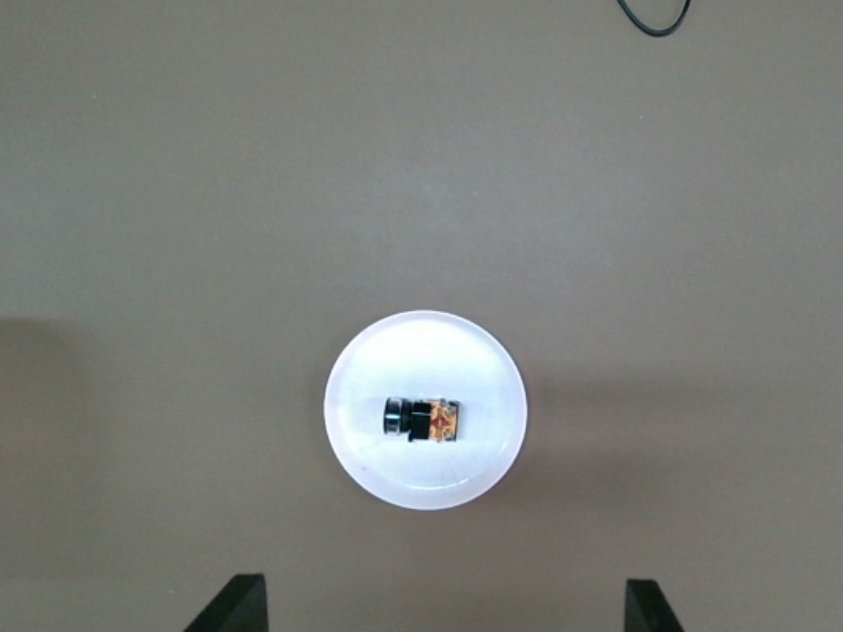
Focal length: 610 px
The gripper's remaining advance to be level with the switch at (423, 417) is 15.1 in.
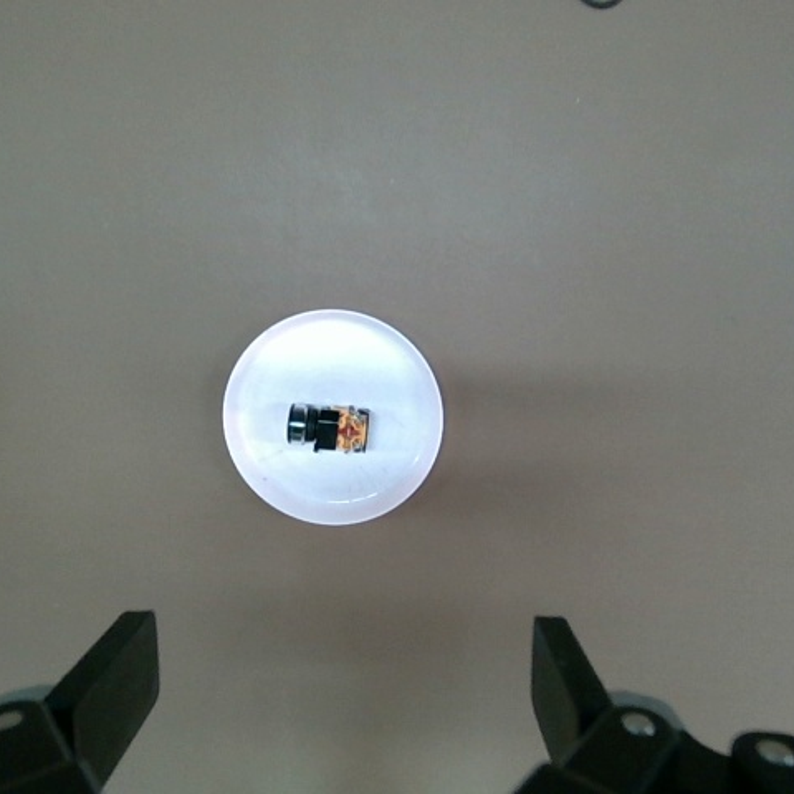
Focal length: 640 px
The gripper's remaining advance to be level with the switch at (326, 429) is 14.4 in.
